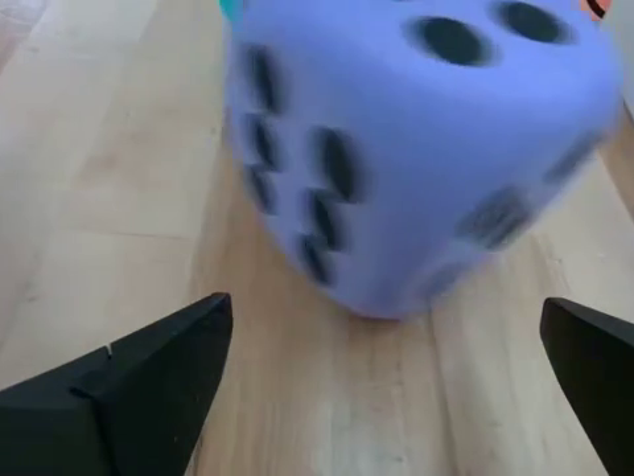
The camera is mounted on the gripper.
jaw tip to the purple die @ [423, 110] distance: 1.9 in
